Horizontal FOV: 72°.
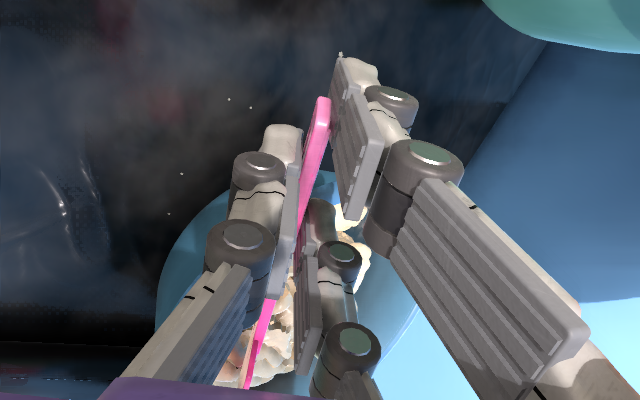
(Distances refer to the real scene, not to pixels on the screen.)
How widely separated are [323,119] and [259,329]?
0.112 m

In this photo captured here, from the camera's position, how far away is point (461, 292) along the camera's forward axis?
6.9cm

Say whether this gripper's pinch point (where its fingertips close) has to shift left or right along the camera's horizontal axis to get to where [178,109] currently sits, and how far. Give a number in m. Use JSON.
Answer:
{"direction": "left", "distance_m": 0.069}

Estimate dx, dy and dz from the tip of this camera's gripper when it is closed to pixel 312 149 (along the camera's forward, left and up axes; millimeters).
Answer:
(-14, -3, 8)

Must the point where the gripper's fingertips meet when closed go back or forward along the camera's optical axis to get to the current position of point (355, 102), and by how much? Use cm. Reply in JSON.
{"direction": "back", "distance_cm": 4.0}

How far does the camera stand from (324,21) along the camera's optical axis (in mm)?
256

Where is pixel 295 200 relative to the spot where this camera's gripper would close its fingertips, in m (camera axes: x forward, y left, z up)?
(-0.032, 0.002, -0.007)

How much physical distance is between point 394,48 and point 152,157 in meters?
0.172

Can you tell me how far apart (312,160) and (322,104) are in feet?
0.056

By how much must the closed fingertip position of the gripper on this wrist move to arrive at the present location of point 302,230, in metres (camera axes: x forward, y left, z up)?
(0.008, 0.001, -0.018)

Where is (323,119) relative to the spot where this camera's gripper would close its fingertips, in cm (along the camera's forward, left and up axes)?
(-1.9, -0.6, 1.6)

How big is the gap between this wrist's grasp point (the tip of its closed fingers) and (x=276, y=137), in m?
0.017

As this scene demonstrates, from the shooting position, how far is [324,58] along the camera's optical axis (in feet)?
0.884

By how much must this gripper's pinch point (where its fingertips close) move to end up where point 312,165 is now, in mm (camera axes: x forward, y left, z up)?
(-10, -2, 4)

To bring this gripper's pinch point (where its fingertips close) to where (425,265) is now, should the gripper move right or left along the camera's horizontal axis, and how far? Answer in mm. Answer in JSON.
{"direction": "right", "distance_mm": 23}

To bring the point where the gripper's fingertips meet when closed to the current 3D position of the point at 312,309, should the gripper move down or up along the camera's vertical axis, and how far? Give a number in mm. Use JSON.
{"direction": "down", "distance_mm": 37}

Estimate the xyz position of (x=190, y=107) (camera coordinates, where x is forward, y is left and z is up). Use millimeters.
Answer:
(234, 68, 49)

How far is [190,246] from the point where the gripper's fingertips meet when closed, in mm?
106

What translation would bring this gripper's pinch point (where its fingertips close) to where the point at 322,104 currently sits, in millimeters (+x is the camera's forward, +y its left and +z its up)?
(-13, -6, 22)

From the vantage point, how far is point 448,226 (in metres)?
0.071
